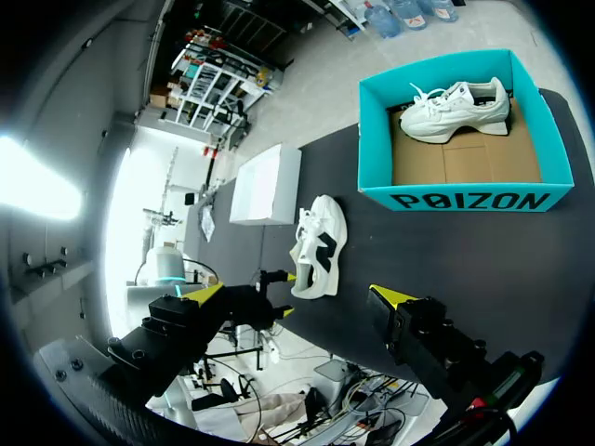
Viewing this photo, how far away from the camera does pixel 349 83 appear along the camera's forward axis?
165.1 centimetres

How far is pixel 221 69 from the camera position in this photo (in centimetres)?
229.4

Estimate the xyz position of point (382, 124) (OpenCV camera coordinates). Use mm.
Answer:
(208, -238, 420)

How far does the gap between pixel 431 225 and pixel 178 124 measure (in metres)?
5.443

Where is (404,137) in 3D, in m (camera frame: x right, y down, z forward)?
(0.268, -0.209, 0.418)

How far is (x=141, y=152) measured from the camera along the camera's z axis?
344.4 cm

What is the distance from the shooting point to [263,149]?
9.133 feet

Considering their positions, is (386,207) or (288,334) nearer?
(386,207)

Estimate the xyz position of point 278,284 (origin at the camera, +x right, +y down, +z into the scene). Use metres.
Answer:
(-0.079, 0.249, 0.717)

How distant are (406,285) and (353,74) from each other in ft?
6.914

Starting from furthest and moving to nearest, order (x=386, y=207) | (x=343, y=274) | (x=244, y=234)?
1. (x=244, y=234)
2. (x=343, y=274)
3. (x=386, y=207)

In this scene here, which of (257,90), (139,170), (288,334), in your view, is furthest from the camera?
(139,170)

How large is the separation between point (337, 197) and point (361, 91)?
0.310 metres

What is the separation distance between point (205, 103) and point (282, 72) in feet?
5.507

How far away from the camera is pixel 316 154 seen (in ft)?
2.217

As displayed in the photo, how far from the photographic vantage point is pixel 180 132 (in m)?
4.008

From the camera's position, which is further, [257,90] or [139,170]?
[139,170]

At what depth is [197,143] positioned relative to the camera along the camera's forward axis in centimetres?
440.5

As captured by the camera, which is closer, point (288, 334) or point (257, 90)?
point (288, 334)

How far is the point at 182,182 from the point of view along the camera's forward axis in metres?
4.229

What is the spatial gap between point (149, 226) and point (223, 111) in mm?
3139

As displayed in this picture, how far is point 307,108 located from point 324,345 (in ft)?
7.768

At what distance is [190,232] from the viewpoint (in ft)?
7.465
